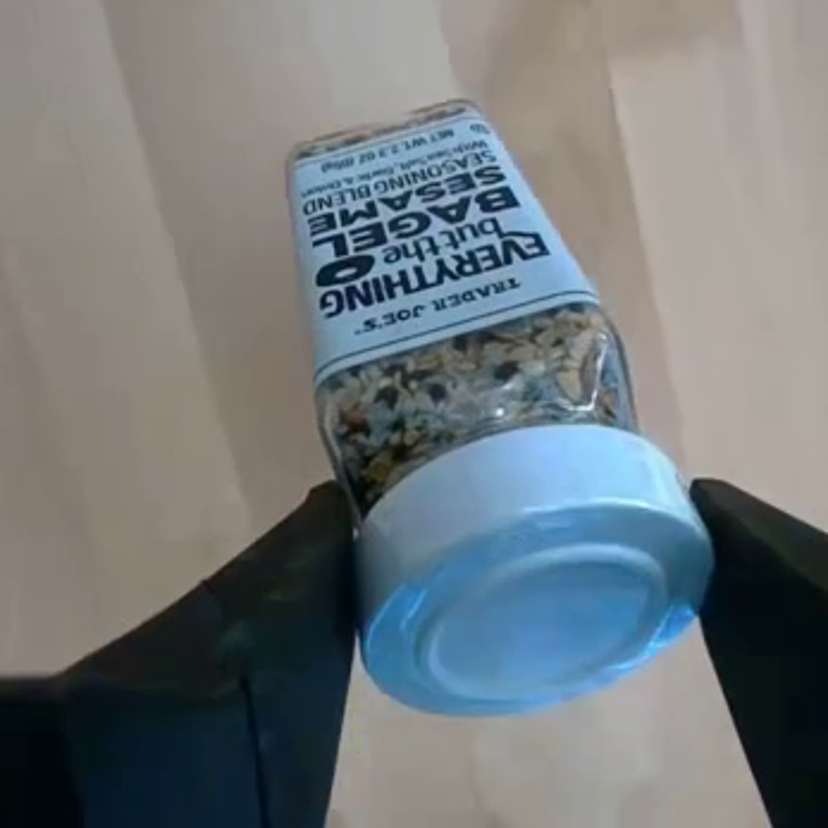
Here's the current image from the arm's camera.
| depth at the white-lidded spice jar | 3 inches |
